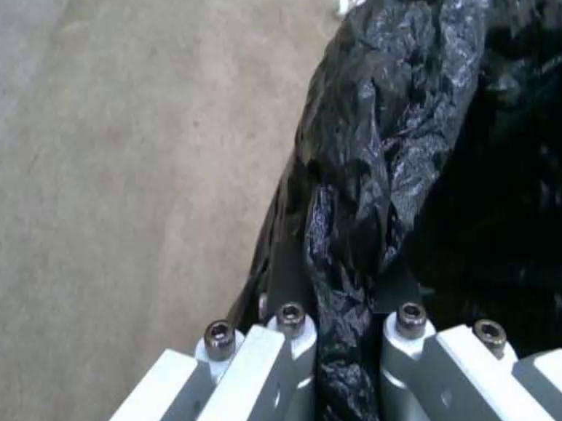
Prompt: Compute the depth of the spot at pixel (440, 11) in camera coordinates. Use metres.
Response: 0.128m

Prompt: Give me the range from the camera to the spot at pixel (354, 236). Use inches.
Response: 3.9in

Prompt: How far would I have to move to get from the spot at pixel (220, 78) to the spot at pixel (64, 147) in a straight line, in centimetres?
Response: 25.7cm

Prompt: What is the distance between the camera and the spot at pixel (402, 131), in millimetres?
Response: 114mm

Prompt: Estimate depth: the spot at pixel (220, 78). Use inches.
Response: 24.8in

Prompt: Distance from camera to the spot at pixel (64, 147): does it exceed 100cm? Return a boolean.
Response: false

